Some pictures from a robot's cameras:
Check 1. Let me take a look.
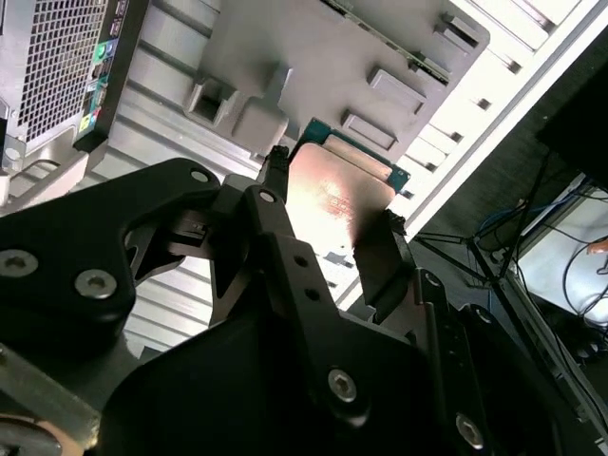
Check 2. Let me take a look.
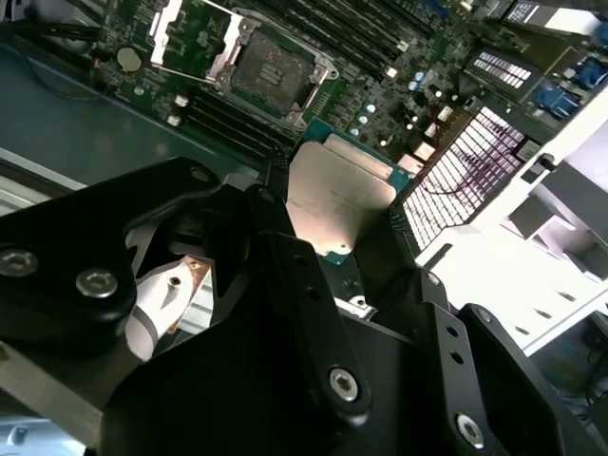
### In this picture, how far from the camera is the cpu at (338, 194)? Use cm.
14.8 cm

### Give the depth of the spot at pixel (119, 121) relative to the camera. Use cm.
32.5 cm

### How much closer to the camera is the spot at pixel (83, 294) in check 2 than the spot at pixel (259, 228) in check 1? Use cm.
3.4 cm

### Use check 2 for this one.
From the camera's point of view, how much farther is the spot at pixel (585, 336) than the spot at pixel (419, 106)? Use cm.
141.5 cm

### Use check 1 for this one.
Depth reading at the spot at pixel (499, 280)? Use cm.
112.9 cm

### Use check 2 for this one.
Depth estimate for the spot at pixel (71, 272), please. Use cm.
6.2 cm

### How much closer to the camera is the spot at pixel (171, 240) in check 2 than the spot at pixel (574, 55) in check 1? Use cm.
24.0 cm

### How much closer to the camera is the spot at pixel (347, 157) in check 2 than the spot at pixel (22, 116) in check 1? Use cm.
9.7 cm

